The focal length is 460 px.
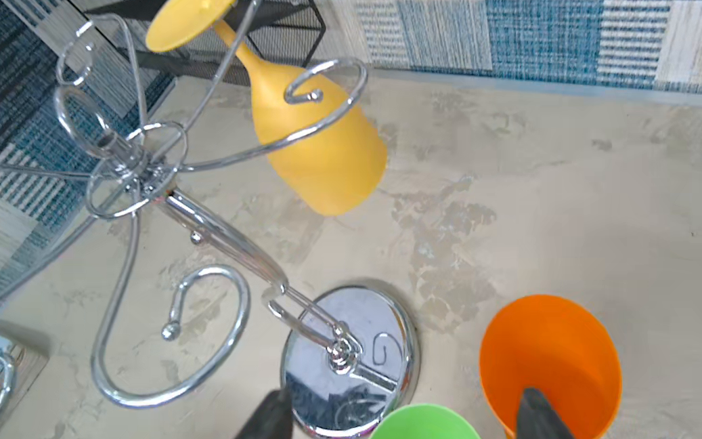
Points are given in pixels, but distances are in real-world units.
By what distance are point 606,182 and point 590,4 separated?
197mm

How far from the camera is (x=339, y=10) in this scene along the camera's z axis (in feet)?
2.188

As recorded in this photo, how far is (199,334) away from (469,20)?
50.2 centimetres

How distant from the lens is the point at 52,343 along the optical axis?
66.2cm

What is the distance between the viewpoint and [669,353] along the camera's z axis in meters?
0.393

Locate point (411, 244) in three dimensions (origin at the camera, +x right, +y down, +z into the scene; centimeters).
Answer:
(7.4, 2.6, 53.6)

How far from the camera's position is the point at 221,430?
51.9 cm

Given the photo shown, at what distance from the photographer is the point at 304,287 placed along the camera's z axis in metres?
0.560

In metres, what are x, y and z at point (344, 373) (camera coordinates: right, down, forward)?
(-0.003, 0.139, 0.475)

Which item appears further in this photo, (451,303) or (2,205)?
(2,205)

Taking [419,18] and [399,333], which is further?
[419,18]

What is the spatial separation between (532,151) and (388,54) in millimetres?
285

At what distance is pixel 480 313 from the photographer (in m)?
0.471

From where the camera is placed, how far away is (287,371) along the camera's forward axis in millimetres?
499

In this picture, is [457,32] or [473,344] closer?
[473,344]

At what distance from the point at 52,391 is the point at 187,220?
489 millimetres

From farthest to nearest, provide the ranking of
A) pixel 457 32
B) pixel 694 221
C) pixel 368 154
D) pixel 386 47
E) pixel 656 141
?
pixel 386 47
pixel 457 32
pixel 656 141
pixel 694 221
pixel 368 154

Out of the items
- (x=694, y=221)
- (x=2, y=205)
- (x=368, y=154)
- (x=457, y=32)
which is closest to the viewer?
(x=368, y=154)

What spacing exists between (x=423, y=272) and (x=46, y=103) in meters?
0.669

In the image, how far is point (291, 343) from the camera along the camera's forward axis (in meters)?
0.512

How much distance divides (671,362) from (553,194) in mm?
189

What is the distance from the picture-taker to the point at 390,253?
0.541m

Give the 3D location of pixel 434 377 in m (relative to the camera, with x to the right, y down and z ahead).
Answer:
(0.085, 0.142, 0.461)
